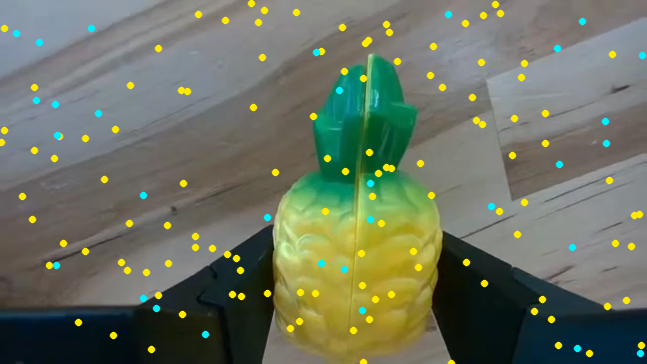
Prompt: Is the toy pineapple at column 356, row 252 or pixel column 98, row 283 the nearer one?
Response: The toy pineapple at column 356, row 252.

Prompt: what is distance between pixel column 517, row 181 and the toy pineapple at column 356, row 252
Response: Roughly 71 millimetres.

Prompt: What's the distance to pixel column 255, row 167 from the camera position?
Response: Roughly 105 millimetres.

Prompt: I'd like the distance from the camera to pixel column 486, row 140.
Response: Roughly 106 millimetres.

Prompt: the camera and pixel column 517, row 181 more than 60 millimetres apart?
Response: Yes.

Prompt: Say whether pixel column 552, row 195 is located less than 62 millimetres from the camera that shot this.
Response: No.

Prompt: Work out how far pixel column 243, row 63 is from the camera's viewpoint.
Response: Roughly 96 millimetres.

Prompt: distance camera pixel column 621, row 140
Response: Roughly 109 millimetres.

